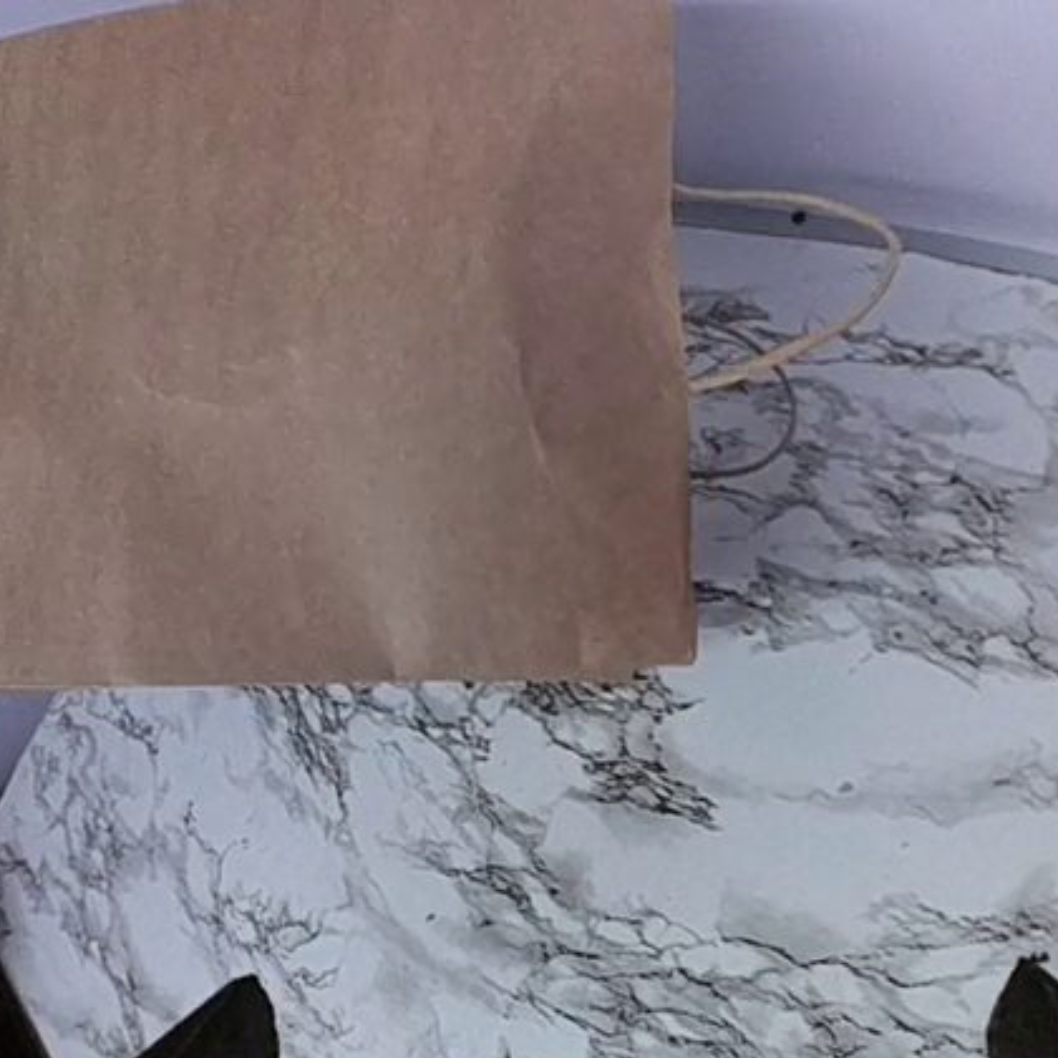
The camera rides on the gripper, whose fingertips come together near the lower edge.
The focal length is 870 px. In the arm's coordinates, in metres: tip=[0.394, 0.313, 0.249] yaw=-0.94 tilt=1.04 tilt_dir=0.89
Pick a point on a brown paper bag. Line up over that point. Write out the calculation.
Brown paper bag: pixel (285, 389)
Where the gripper would land: (892, 1039)
Gap right in the image ≈ -0.128 m
Gap up in the image ≈ 0.183 m
Image right, in the arm's axes = (cos(yaw), sin(yaw)) = (cos(-0.94), sin(-0.94)) = (0.590, -0.808)
Image up, in the arm's axes = (-sin(yaw), cos(yaw)) = (0.808, 0.590)
Move = gap right · image right + gap up · image up = -0.128 · (0.590, -0.808) + 0.183 · (0.808, 0.590) = (0.072, 0.211) m
New position = tip + move = (0.394, 0.313) + (0.072, 0.211) = (0.466, 0.524) m
Length of the move = √(0.072² + 0.211²) = 0.223 m
Already lined up (within 0.02 m)? 0.223 ≥ 0.02, so no
